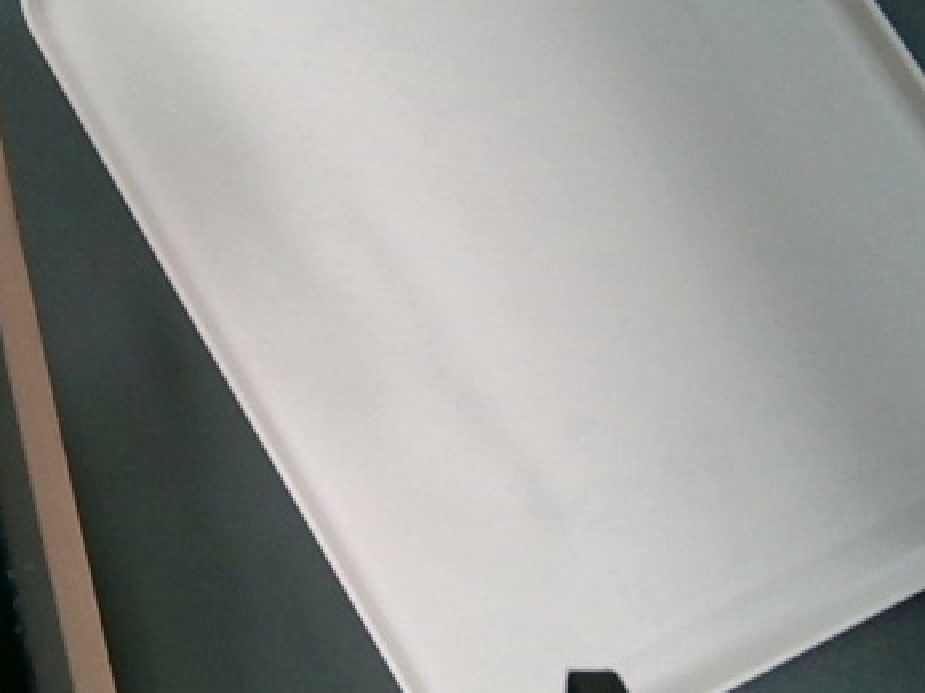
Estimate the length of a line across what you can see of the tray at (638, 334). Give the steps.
Physical size ≈ 27.4 cm
Opposite edges: (232, 383), (882, 16)
Size in pixels = √((882 - 232)² + (383 - 16)²) = 746 px
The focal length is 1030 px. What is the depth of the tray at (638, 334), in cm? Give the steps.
Distance from the camera = focal length × physical size / size in pixels = 1030 × 27.4 / 746 = 37.8 cm
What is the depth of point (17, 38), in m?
0.425
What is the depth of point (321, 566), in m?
0.399
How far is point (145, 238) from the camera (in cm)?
41.3
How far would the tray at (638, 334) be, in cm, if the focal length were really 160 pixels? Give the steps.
Distance from the camera = focal length × physical size / size in pixels = 160 × 27.4 / 746 = 5.9 cm
